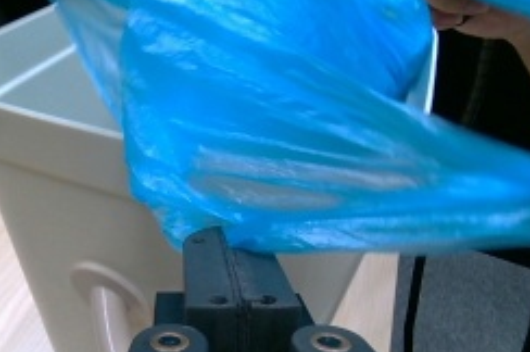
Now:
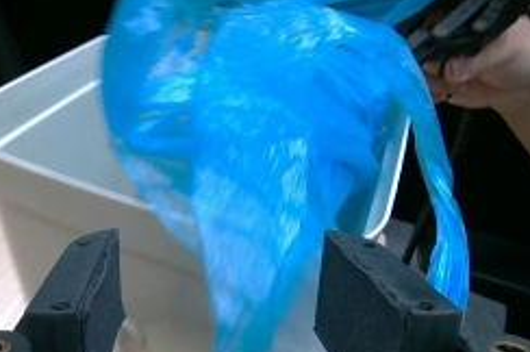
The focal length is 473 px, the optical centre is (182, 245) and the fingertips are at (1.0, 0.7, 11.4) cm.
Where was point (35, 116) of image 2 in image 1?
[34, 66]
